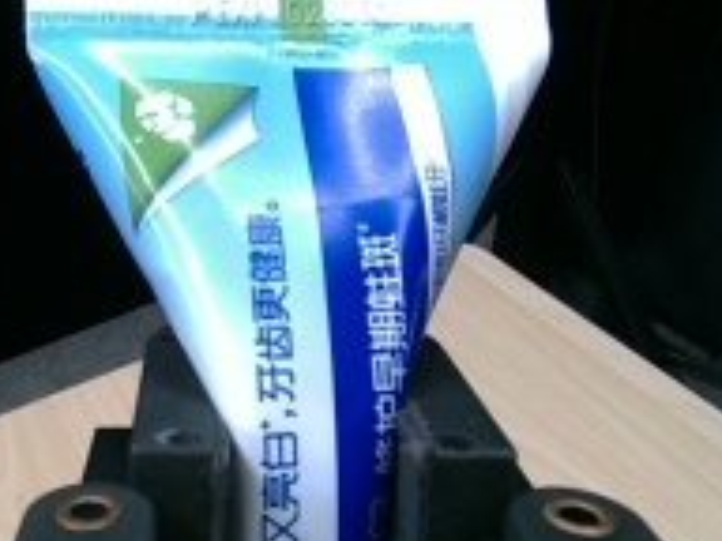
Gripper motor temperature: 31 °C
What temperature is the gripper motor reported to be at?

31 °C

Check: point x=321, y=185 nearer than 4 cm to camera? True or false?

false

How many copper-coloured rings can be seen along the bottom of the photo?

Two rings

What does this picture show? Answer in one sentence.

A black gripper is at a blue, white and green tube with Chinese writing, above a light wooden surface against a dark background.

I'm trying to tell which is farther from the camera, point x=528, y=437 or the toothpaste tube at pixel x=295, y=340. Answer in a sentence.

Point x=528, y=437, it's more distant.

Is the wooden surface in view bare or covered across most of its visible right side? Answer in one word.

Bare

